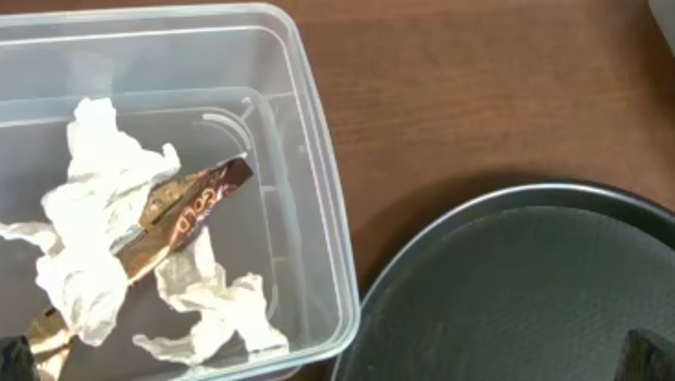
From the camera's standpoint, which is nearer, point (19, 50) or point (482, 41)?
point (19, 50)

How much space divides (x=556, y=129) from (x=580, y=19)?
11.3 cm

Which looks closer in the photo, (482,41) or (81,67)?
(81,67)

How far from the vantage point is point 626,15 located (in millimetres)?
516

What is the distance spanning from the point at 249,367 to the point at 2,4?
30.1cm

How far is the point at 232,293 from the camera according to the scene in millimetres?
337

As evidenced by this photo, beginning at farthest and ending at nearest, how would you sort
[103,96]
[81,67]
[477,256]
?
[477,256] > [103,96] > [81,67]

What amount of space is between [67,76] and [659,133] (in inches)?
17.45

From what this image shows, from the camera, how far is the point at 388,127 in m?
0.432

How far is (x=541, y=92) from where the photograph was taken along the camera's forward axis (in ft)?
1.544

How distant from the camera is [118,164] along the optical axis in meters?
0.353

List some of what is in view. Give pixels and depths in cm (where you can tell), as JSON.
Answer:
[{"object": "napkin", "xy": [102, 236], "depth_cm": 32.6}, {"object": "clear box", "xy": [315, 190]}]

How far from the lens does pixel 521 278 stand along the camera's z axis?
0.413 m

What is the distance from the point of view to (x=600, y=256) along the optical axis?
0.431 metres

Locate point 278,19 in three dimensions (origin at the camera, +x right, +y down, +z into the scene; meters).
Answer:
(-0.032, -0.092, 0.317)

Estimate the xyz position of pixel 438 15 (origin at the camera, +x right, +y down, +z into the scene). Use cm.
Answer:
(8.1, -14.1, 47.2)

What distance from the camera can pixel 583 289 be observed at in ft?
1.382

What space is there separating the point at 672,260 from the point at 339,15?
307mm
